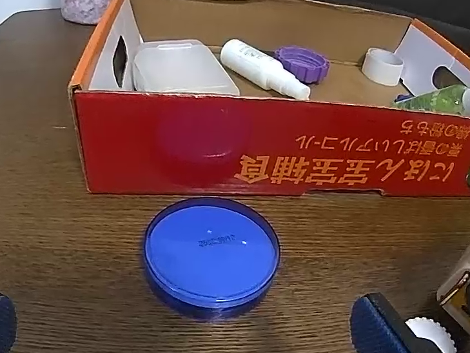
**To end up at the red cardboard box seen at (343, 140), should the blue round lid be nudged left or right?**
right

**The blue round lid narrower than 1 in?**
No

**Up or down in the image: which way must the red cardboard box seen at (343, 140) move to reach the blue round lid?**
down

